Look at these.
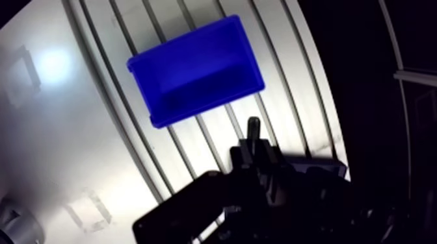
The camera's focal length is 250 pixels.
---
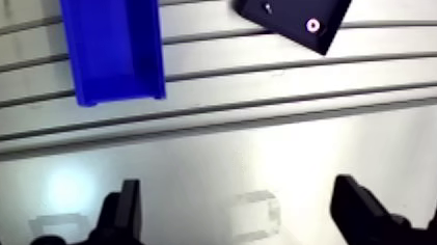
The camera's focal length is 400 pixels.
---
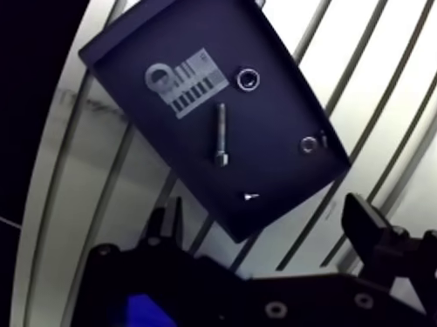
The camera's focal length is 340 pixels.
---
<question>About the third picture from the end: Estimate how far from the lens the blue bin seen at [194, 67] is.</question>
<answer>about 0.376 metres</answer>
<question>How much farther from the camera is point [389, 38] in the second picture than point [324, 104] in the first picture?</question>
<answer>0.144 metres</answer>
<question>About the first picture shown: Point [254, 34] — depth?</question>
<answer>about 0.365 metres</answer>
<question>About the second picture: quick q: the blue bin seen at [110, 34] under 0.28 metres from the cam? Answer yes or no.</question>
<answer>no</answer>
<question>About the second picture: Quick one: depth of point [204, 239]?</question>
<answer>about 0.621 metres</answer>
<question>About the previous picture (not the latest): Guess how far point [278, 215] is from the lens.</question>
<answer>about 0.623 metres</answer>
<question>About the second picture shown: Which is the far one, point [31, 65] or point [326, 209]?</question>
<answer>point [326, 209]</answer>
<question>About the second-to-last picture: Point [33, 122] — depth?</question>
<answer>about 0.504 metres</answer>
